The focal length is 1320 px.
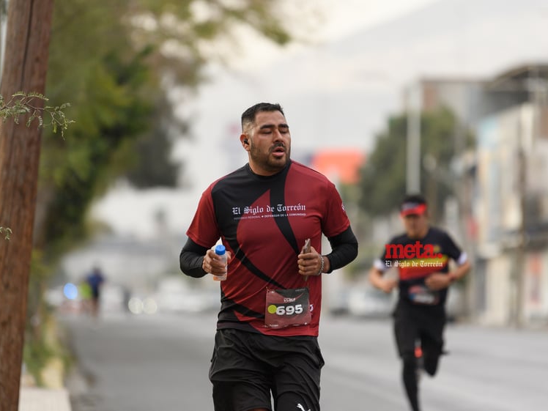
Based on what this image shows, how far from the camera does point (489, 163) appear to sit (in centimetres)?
6896

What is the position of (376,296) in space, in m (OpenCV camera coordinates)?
(4.84, 4.30, 62.79)

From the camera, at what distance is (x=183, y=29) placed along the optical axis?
24722mm

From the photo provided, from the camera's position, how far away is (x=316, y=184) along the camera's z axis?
21.0 feet

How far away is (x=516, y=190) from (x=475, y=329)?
57.0 ft

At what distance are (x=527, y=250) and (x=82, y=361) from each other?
42.6 metres

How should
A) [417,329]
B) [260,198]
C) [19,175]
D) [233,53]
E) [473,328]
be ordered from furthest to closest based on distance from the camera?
[473,328] > [233,53] > [417,329] > [19,175] > [260,198]

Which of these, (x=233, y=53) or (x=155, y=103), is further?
(x=155, y=103)

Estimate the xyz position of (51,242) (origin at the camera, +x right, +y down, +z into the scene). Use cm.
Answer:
(-590, 97, 3511)

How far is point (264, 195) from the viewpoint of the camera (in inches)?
251

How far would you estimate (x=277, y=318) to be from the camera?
246 inches

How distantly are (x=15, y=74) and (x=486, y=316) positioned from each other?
206ft

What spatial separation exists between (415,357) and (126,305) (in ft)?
195

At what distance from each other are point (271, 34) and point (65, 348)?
318 inches

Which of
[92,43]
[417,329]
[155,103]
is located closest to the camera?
[417,329]

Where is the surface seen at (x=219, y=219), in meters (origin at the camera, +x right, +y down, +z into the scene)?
(-0.27, 0.07, 6.46)

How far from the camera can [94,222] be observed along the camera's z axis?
6462 centimetres

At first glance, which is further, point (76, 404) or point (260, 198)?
point (76, 404)

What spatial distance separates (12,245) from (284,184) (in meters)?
2.69

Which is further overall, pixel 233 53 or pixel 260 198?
pixel 233 53

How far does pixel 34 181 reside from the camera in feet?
28.1

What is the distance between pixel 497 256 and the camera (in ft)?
226

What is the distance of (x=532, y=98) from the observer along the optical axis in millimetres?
65789
